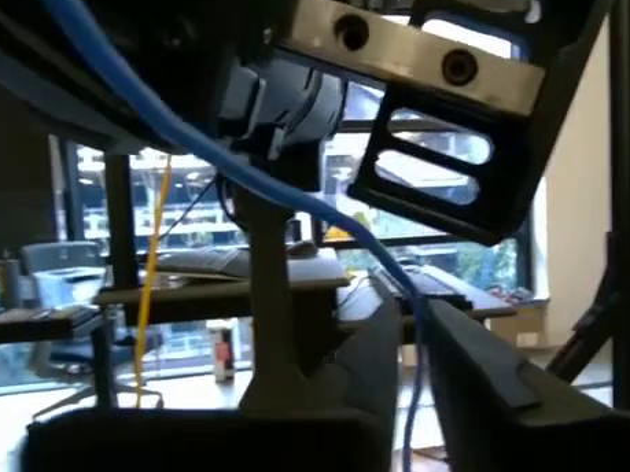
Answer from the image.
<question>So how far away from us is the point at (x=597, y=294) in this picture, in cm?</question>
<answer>about 43.6 cm</answer>
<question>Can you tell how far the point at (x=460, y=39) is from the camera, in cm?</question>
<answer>about 9.5 cm</answer>
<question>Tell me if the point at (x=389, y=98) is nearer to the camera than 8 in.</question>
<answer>yes</answer>
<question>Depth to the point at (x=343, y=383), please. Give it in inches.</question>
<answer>about 2.5 in</answer>
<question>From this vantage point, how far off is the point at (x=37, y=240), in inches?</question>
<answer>about 121.5 in</answer>
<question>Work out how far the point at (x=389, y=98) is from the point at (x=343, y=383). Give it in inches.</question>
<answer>about 2.5 in</answer>
